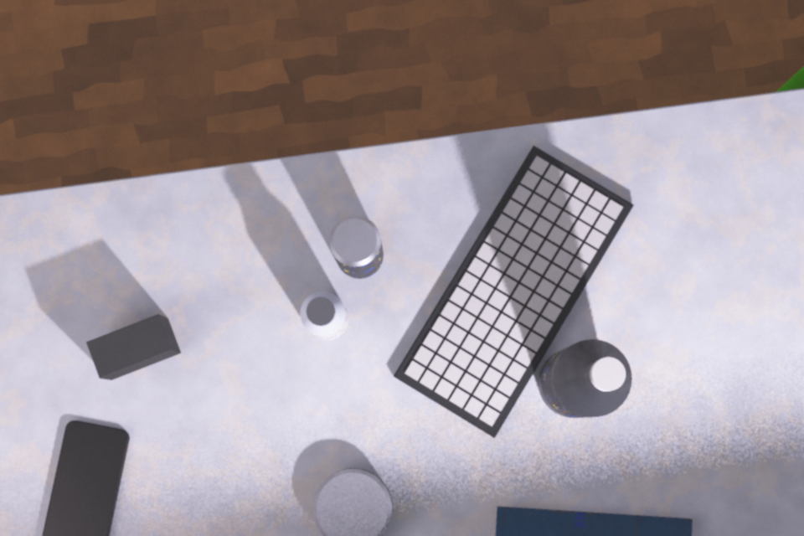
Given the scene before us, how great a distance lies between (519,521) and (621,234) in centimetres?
33.6

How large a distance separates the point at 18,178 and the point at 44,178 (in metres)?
0.047

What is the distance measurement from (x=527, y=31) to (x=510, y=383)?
1130 mm

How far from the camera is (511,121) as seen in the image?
8.325 feet

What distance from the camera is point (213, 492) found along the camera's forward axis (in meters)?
1.579

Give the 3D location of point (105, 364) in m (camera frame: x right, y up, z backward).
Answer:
(-0.316, -0.103, -1.531)

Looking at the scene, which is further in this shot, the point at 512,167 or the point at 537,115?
the point at 537,115

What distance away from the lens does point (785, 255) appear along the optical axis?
160.1 centimetres

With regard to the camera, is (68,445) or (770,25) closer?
(68,445)

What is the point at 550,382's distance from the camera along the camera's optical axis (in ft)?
4.728

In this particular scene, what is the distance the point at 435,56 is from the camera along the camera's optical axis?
2551mm

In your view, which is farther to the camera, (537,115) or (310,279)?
(537,115)

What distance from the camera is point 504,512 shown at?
156.3 centimetres

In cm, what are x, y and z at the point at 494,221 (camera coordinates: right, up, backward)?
(10.2, 5.1, -159.4)

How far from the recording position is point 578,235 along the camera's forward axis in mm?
1588

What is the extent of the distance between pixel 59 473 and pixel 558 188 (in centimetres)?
63.2

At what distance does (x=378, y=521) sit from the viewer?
1.539m
